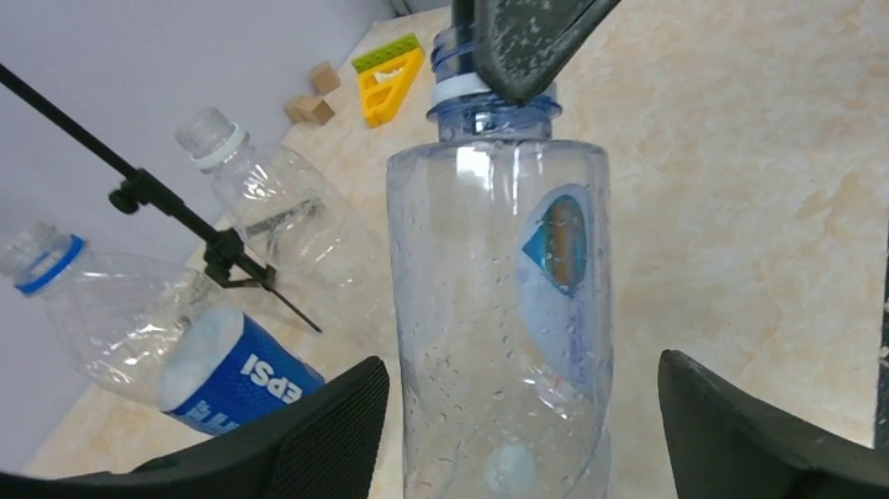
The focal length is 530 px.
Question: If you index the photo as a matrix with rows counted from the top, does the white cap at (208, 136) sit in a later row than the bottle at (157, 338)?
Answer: no

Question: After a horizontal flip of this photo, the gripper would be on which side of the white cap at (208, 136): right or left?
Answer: left

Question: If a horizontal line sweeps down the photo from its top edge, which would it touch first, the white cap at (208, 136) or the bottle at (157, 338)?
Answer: the white cap

